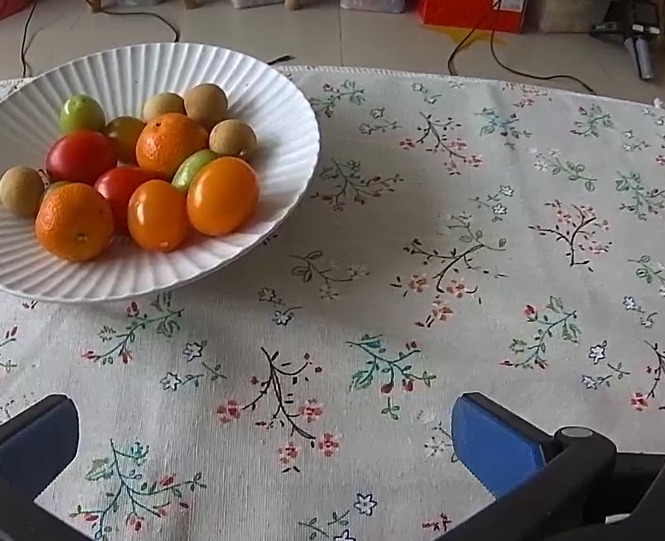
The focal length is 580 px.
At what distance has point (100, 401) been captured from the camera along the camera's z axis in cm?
23.6

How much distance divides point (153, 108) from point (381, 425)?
0.211 meters

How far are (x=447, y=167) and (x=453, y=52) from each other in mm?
821

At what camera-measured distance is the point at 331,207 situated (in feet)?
1.055

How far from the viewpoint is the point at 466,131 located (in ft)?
1.233

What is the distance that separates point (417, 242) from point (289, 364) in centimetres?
10.2

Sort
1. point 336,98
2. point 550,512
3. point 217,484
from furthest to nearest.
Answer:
point 336,98, point 217,484, point 550,512

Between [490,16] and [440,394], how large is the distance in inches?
42.49

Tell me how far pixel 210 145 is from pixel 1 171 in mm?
124

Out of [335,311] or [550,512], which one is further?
[335,311]

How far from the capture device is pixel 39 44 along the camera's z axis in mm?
1029

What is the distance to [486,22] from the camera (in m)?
1.124

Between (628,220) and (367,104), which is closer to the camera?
(628,220)

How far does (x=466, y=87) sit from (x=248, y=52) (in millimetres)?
723

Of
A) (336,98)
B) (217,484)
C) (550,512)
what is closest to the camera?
(550,512)

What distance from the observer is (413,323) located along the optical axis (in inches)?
10.84

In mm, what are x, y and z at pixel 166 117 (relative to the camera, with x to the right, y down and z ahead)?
(-87, -82, 292)

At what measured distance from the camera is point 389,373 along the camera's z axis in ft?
0.842

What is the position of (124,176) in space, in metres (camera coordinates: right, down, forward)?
(-0.102, -0.047, 0.272)

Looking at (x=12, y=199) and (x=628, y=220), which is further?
(x=628, y=220)

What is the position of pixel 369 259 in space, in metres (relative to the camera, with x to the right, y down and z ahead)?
(0.019, -0.005, 0.299)

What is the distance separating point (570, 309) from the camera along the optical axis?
11.22 inches

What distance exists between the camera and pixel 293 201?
25.7cm
